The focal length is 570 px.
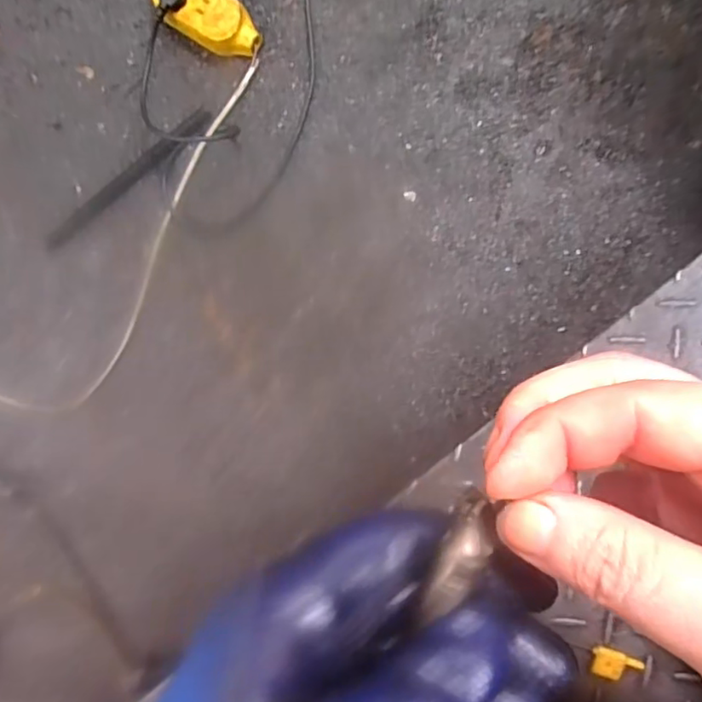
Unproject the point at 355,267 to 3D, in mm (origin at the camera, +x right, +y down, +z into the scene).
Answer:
(5, -97, 668)

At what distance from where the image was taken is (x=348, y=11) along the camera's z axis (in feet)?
2.118

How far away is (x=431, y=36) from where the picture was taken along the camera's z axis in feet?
2.112

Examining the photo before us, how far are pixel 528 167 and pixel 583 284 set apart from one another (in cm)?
14.3

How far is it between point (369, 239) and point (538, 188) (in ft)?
0.633

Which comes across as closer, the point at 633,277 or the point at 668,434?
the point at 668,434

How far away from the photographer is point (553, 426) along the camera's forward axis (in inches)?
6.10

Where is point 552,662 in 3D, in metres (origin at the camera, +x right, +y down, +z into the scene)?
(0.066, 0.103, 0.187)

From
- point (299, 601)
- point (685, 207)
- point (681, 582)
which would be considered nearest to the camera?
point (681, 582)

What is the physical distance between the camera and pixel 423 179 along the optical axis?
0.651m

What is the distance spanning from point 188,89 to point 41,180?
0.208 metres

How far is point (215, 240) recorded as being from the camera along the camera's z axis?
67.8cm

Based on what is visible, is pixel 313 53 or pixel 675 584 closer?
pixel 675 584

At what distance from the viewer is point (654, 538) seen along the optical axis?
0.142 m

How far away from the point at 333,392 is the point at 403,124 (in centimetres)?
31.4

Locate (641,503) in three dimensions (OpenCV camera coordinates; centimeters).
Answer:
(9.9, 5.2, 19.7)

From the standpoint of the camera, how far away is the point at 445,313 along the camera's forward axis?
0.659 meters

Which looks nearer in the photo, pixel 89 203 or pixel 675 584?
pixel 675 584

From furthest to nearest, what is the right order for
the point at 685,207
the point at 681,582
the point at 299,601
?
the point at 685,207 → the point at 299,601 → the point at 681,582

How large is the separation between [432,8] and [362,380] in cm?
41.5

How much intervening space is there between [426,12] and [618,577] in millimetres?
653

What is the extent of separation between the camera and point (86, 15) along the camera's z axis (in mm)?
660

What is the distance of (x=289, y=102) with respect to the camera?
656mm
